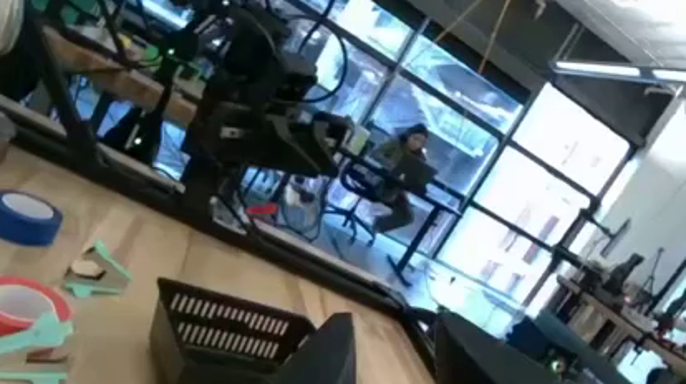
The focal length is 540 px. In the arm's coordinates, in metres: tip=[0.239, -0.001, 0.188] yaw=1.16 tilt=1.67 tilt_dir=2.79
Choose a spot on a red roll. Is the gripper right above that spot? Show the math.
Red roll: at (10, 300)
Where the gripper would land: below the picture
Offset right in the picture ≈ -0.182 m
Offset up in the picture ≈ 0.245 m
Picture right, in the arm's axes = (cos(yaw), sin(yaw)) = (cos(1.16), sin(1.16)) = (0.399, 0.917)
Picture up, in the arm's axes = (-sin(yaw), cos(yaw)) = (-0.917, 0.399)
Move = offset right × picture right + offset up × picture up = -0.182 × (0.399, 0.917) + 0.245 × (-0.917, 0.399) = (-0.297, -0.069) m
New position = tip + move = (0.239, -0.001) + (-0.297, -0.069) = (-0.058, -0.070) m
Distance to move = √((-0.297)² + (-0.069)²) = 0.305 m
Lined up (within 0.02 m)? 0.305 ≥ 0.02, so no
